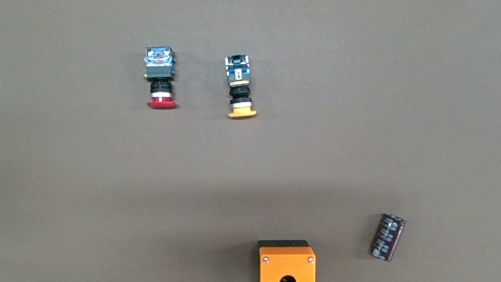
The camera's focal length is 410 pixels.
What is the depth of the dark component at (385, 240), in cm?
57.4
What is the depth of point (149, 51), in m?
0.536
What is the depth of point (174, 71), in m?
0.563
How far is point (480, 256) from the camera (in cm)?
59.2
